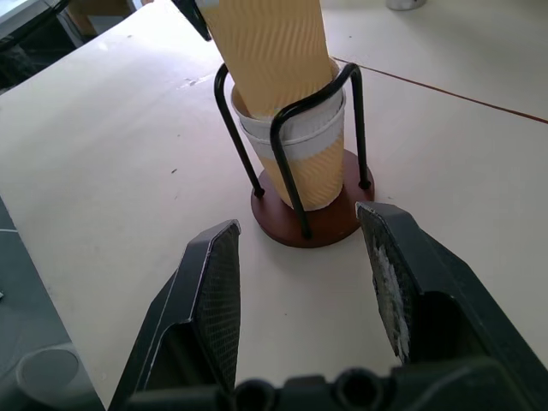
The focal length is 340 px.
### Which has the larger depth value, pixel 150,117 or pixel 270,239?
Pixel 150,117

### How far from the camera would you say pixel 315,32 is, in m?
Around 0.162 metres

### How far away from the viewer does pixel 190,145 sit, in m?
Around 0.370 metres

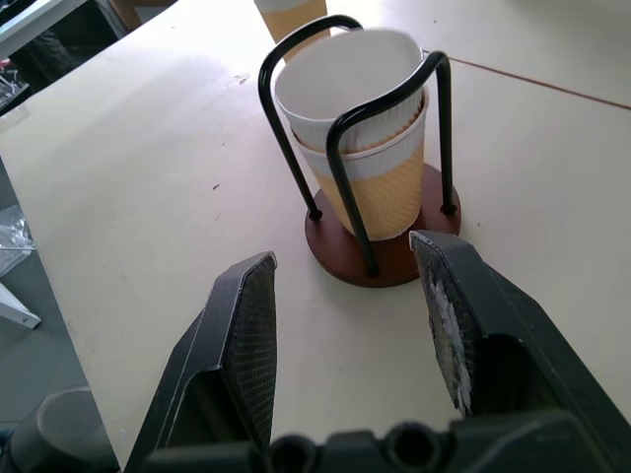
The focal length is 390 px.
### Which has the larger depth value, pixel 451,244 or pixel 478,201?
Pixel 478,201

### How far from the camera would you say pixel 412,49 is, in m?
Around 0.179 metres

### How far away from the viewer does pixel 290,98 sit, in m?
Around 0.196 metres

